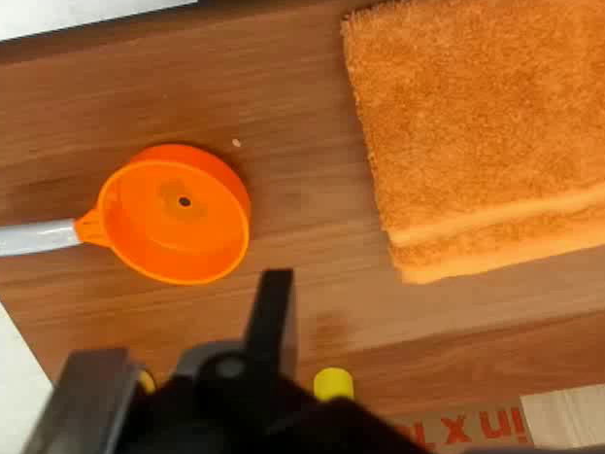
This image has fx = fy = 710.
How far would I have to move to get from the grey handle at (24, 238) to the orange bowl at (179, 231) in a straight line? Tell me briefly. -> Somewhere around 9.6 centimetres.
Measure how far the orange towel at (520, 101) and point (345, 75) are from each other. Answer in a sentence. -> My estimate is 10.1 centimetres.
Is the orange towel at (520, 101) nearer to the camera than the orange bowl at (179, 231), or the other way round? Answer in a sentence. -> I'd say the orange towel.
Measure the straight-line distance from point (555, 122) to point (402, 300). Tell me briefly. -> Looks like 17.3 centimetres.
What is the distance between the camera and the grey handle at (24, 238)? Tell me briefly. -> Around 46.9 centimetres.
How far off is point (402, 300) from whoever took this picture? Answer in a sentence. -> It's 51.2 centimetres away.
